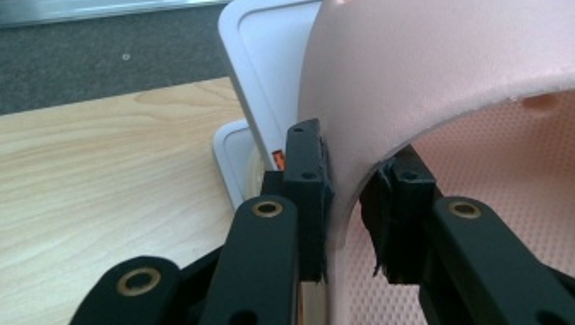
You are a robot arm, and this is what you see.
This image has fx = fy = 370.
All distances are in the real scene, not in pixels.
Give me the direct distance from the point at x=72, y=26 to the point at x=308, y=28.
about 1.105 m
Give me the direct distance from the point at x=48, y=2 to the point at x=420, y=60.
about 1.286 m
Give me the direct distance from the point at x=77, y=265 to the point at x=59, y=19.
about 1.024 m
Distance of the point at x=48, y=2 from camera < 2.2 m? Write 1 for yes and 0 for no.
1
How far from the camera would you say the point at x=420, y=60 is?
about 0.082 m
